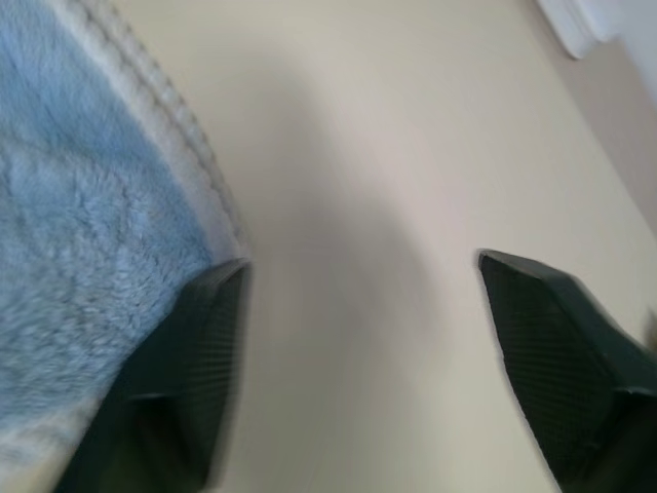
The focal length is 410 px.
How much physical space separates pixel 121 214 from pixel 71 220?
1.1cm

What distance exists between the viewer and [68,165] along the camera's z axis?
0.091 meters

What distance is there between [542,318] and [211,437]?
62 millimetres

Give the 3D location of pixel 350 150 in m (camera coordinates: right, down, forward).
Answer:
(0.012, -0.042, 0.177)

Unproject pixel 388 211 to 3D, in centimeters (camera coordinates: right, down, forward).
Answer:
(2.8, -1.5, 17.6)

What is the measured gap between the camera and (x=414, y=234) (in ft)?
0.580

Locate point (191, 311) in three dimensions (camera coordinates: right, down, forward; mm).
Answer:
(-23, 11, 69)

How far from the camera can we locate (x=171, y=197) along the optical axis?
4.09 inches

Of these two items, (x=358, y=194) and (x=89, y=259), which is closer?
(x=89, y=259)

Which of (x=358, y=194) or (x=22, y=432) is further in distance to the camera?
(x=358, y=194)

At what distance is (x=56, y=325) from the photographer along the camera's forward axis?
3.11 inches

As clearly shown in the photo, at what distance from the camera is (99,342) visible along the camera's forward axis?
82 mm

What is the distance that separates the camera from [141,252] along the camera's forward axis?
0.093 meters

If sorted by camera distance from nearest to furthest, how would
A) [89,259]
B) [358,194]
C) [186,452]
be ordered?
[186,452]
[89,259]
[358,194]

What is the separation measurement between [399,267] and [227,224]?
0.078 m

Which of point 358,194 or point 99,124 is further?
point 358,194

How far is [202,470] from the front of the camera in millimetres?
66

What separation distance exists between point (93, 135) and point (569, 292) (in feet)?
0.353

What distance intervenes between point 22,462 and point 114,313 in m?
0.030

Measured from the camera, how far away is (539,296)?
7.4cm

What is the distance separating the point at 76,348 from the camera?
80 millimetres

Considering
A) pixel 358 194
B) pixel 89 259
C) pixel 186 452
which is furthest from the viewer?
pixel 358 194

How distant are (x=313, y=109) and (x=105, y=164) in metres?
0.098
